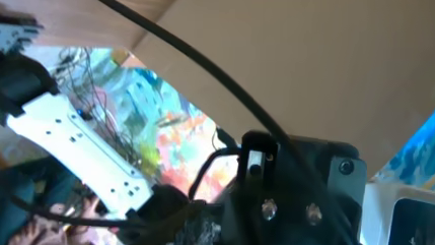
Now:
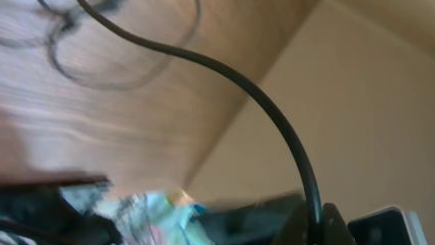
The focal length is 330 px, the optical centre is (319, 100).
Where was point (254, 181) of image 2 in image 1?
[209, 53]
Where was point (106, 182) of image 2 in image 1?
[36, 26]
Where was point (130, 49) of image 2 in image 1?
out of view
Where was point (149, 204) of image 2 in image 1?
[93, 64]
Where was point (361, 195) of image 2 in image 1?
[317, 82]
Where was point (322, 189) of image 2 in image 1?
[280, 71]
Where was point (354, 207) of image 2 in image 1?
[308, 93]
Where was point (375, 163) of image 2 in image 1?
[337, 53]
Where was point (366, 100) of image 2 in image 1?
out of view
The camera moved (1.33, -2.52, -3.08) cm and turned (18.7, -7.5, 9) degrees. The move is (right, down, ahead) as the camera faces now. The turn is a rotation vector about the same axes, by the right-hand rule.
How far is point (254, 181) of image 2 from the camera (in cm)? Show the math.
In image 1: (209, 53)
Lens distortion: small
Corrected for the turn = (209, 53) rotated by (-18.7, 7.5, -9) degrees = (257, 175)
Shift in y = 175 − 181 = -6 px, too small to triangulate
Estimated depth ≈ 99.2 cm
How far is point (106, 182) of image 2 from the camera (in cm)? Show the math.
In image 1: (36, 26)
Lens distortion: small
Corrected for the turn = (36, 26) rotated by (-18.7, 7.5, -9) degrees = (104, 174)
Shift in y = 174 − 182 = -8 px, too small to triangulate
Estimated depth ≈ 63.9 cm
